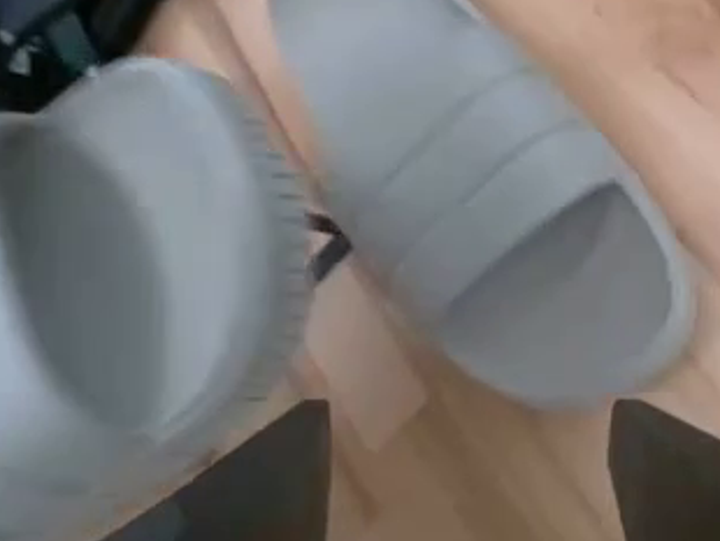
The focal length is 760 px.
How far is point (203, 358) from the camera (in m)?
0.165
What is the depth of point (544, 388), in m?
0.272
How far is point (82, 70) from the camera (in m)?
0.465
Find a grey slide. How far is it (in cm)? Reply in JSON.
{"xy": [491, 205], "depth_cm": 25.8}
